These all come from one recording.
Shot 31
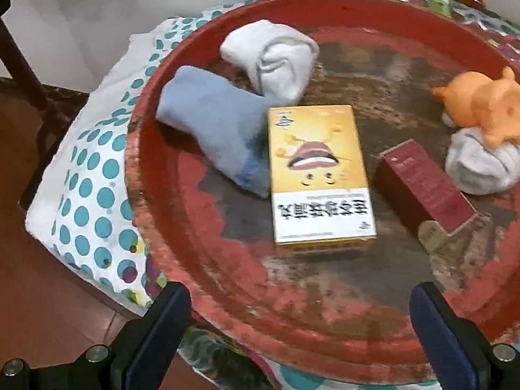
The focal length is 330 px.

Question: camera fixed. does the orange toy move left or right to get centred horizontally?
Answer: left

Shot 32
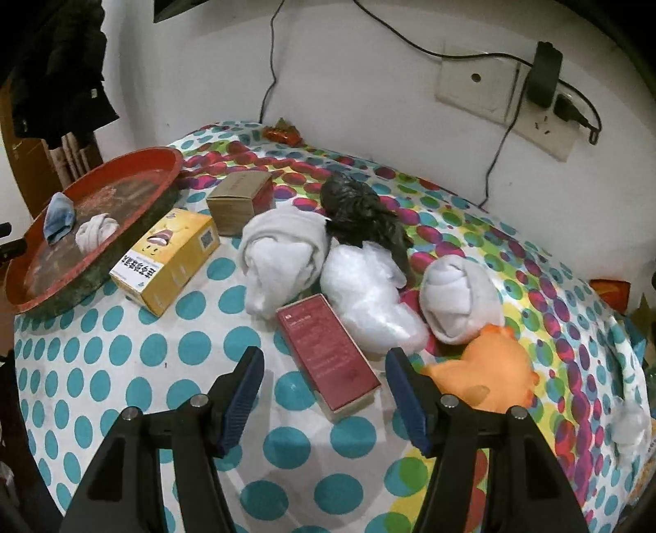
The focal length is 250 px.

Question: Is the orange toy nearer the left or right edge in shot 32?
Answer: right

